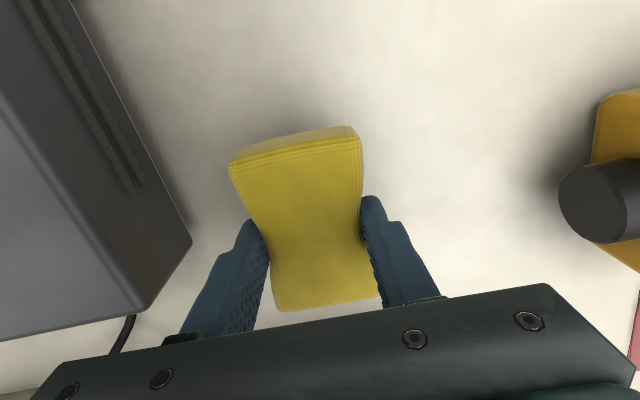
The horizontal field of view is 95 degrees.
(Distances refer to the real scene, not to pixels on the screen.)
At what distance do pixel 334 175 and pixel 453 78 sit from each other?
0.100m

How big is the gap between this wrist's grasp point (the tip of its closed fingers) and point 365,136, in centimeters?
6.6

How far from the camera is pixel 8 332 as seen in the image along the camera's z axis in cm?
14.2

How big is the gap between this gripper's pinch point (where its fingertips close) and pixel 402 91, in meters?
0.092

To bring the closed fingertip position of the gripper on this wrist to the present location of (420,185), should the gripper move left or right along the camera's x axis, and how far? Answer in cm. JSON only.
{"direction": "right", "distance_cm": 7.0}

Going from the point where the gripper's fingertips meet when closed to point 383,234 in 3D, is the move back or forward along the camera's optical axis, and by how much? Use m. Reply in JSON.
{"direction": "back", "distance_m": 0.042}

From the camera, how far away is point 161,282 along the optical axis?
152 millimetres

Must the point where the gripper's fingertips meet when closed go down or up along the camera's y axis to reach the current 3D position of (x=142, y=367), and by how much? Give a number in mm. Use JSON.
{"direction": "down", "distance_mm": 23}

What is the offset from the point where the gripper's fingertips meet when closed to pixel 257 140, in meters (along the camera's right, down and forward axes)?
(-0.035, -0.049, 0.028)

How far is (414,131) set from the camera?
0.179 metres

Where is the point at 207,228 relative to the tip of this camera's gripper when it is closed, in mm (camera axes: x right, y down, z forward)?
(-75, 8, 53)

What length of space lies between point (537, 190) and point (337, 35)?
0.163 meters

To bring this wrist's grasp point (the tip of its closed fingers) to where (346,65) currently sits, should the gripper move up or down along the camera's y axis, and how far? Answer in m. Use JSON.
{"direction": "up", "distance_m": 0.087}

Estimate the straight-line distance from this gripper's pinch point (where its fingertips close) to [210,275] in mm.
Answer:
59

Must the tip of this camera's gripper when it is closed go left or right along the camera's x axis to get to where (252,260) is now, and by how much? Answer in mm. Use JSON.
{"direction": "left", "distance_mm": 25}

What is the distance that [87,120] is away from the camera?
0.127 metres

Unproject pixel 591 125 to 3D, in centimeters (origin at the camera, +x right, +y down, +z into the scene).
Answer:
(16.5, -4.5, 17.8)

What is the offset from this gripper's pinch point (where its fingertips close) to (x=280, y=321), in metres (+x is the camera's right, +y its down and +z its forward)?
(-0.029, 0.089, 0.091)

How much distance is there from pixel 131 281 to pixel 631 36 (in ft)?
0.935

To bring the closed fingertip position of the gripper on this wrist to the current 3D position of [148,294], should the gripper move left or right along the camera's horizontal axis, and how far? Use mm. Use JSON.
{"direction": "left", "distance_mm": 79}
